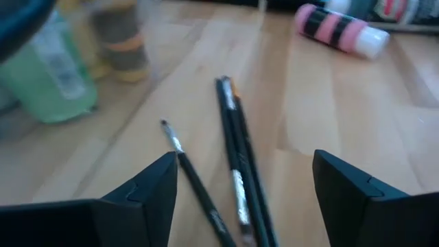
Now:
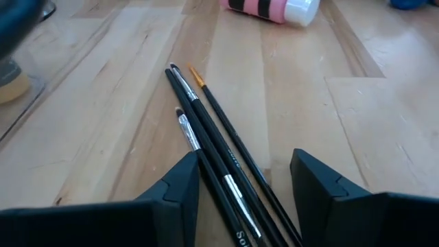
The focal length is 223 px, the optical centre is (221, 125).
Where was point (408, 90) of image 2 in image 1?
out of view
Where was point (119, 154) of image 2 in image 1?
hidden
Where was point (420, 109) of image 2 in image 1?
out of view
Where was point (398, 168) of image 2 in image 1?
out of view
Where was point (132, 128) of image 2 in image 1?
hidden
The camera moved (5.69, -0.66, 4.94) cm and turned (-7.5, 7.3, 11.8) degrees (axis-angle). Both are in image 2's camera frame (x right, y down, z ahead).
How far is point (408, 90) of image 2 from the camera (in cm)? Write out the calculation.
Same point in image 1: out of view, so can't triangulate
Depth ≈ 15.4 cm
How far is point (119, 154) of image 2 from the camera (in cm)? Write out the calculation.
Same point in image 1: hidden, so can't triangulate
Depth ≈ 12.8 cm
